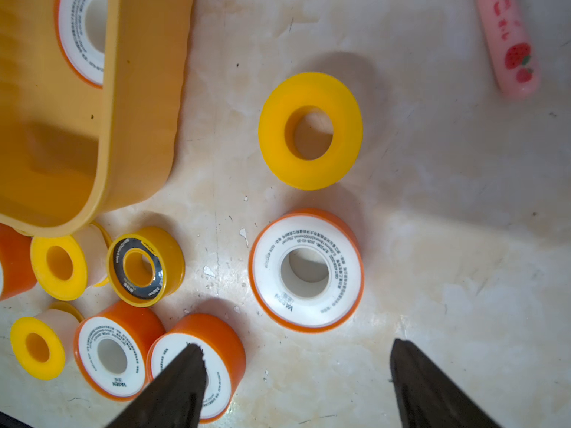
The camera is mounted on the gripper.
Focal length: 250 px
On a slide of this picture viewed from its printed side, which way from the pink handle is the yellow spool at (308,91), right or left? Answer in JSON.
=> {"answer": "left"}
To reach the pink handle from the image centre, should the gripper move away from or towards the image's left edge? Answer in JSON.
=> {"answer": "away from"}
If you stood where the camera is, facing the same way, which way, right or left, would you turn your head to look straight at the shallow yellow-orange plastic storage box at (63,147)? Answer in JSON.
=> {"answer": "left"}
